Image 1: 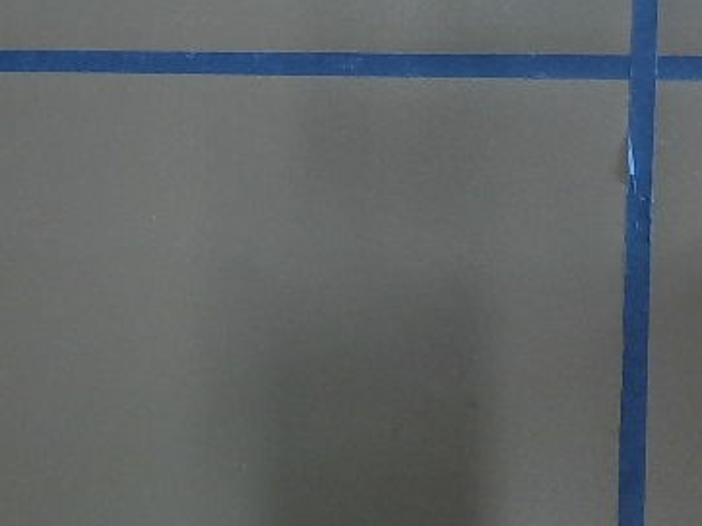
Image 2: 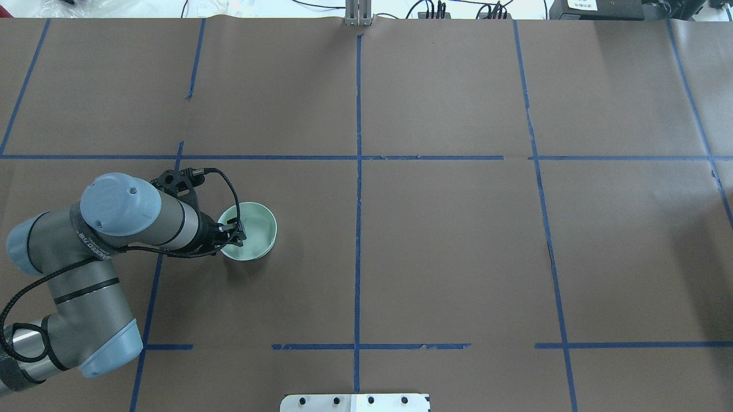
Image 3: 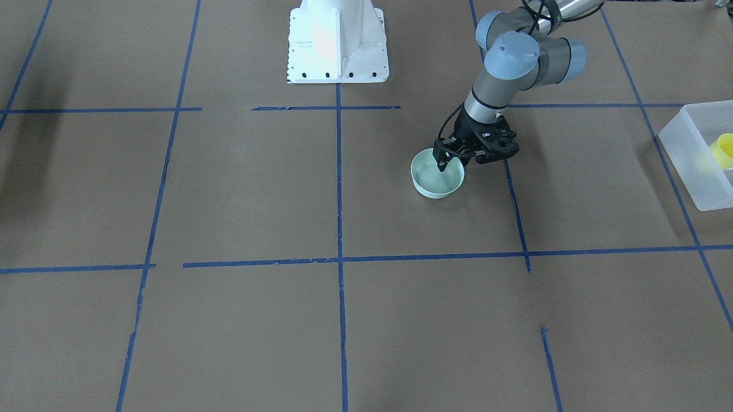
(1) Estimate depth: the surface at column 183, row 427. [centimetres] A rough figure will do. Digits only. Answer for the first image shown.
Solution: 39
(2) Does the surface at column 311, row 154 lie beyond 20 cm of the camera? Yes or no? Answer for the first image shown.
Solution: yes
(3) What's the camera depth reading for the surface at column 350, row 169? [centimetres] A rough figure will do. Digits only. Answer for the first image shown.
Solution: 38
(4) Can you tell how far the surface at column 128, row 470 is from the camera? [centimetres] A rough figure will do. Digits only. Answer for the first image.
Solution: 39
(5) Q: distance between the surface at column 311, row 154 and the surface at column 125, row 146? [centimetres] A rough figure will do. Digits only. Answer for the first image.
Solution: 8
